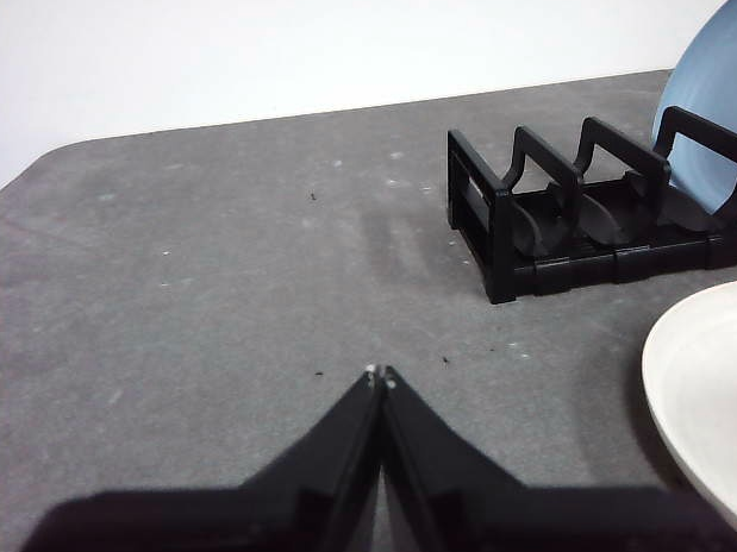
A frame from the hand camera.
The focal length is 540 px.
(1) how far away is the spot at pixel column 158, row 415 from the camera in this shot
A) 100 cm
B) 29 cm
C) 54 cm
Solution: B
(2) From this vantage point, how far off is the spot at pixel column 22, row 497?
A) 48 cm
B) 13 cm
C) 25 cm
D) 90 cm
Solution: C
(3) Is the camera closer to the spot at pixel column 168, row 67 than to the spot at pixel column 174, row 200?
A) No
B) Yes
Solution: A
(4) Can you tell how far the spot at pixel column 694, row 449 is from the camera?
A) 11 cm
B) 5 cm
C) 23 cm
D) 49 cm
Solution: C
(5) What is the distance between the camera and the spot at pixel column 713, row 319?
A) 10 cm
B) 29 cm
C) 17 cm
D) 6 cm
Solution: B
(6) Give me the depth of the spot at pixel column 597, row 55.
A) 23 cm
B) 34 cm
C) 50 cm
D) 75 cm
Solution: D
